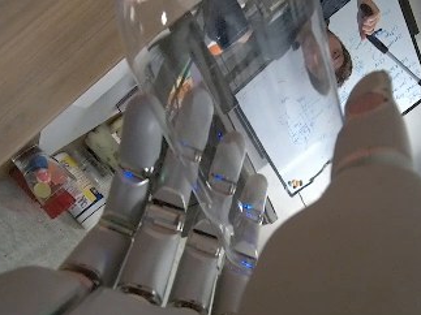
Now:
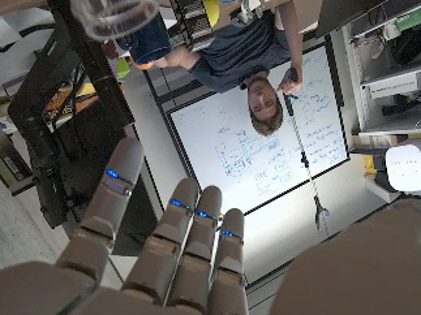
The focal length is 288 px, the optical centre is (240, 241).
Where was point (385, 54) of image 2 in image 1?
out of view
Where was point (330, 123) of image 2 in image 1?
[404, 56]
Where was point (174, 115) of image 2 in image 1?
[238, 95]
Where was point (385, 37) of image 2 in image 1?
out of view
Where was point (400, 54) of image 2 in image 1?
out of view
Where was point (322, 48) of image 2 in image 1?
out of view
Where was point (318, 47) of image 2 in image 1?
out of view
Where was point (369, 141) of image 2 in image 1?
out of view
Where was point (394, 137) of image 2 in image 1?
out of view
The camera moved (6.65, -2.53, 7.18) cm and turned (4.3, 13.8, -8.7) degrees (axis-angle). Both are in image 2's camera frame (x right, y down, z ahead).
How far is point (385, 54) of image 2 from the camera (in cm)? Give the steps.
Same point in image 1: out of view, so can't triangulate
Estimated depth ≈ 203.6 cm
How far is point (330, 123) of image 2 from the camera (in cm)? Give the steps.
Same point in image 1: (404, 56)
Lens distortion: small, but non-square pixels can throw off triangulation
Estimated depth ≈ 211.8 cm
